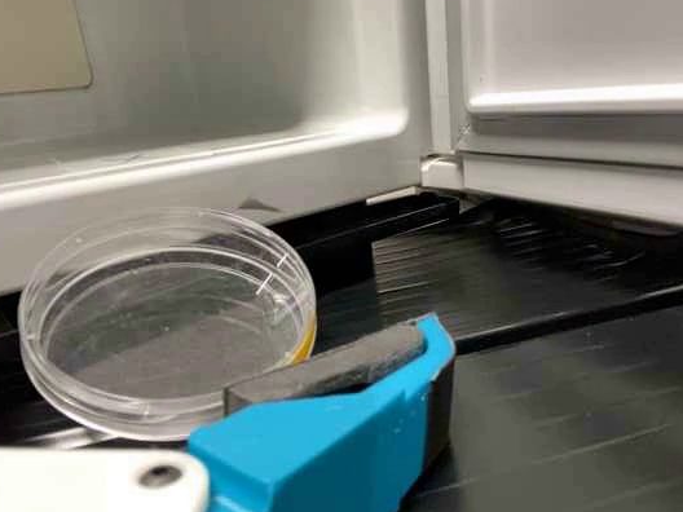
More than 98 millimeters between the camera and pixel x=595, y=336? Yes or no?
yes

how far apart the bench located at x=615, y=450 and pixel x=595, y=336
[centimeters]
About 6.6 centimeters apart.

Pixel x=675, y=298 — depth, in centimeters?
The camera is 23.2 centimeters from pixel x=675, y=298.

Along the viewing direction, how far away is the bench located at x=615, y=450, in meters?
Approximately 0.148 meters.

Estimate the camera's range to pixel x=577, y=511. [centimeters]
About 13.0 centimeters.

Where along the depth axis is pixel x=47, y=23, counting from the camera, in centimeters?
43.6 centimeters.

